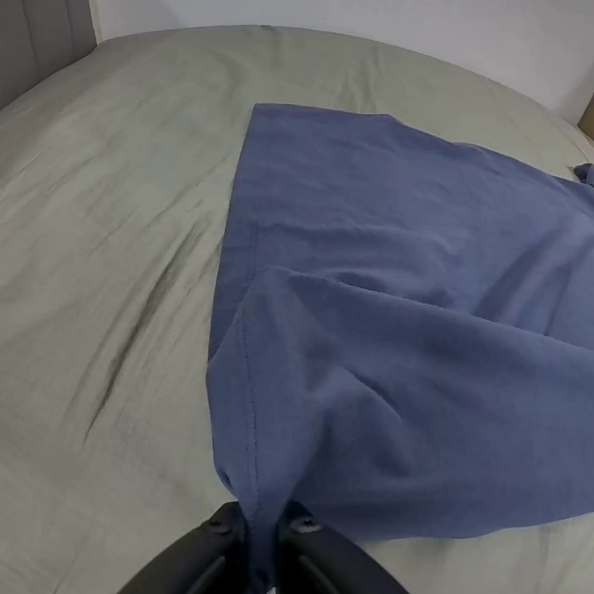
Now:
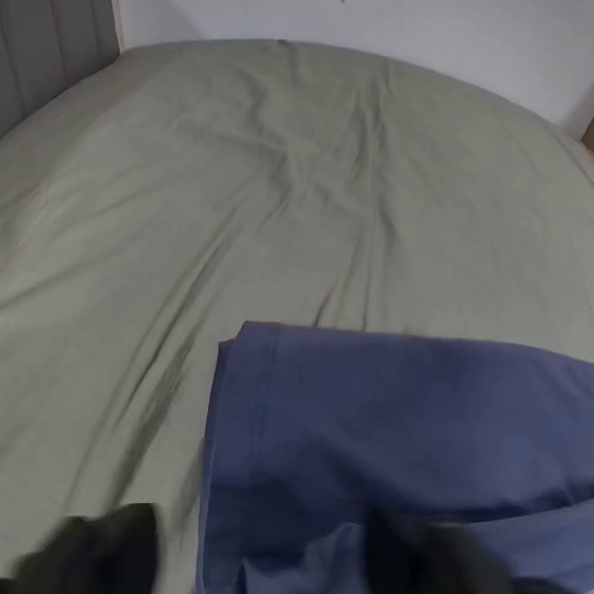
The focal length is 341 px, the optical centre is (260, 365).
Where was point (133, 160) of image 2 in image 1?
[95, 150]
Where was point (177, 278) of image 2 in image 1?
[132, 285]
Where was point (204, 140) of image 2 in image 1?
[174, 124]
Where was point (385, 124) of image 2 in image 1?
[377, 104]
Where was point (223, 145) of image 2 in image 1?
[194, 128]
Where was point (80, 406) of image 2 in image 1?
[21, 447]
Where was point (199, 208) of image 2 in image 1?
[163, 199]
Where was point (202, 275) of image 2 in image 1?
[162, 281]
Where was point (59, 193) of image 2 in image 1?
[14, 192]
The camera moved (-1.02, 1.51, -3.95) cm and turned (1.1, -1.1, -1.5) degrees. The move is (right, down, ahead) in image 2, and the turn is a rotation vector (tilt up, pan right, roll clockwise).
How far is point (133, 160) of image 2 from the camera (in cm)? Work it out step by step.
Same point in image 1: (95, 150)
Lens distortion: too large to triangulate
Estimated depth: about 29.0 cm
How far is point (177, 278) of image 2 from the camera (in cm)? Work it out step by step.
Same point in image 1: (132, 285)
Lens distortion: too large to triangulate
Estimated depth: about 21.6 cm
